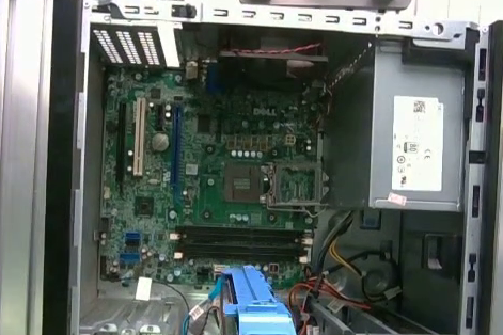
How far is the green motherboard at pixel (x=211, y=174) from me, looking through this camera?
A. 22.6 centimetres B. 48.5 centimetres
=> B
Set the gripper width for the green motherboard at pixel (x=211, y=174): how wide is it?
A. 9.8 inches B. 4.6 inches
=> A
